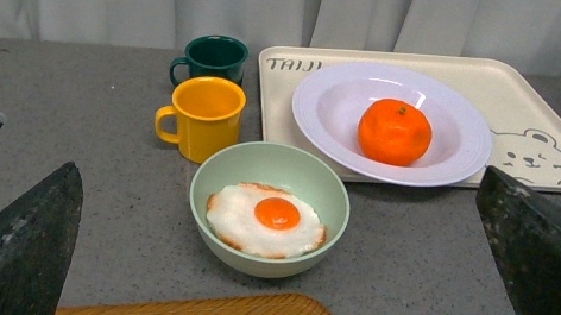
### How far ahead of your fingertips is the egg bowl @ (269, 212), counting only the way the gripper faces? (Unit: inches)
9.4 inches

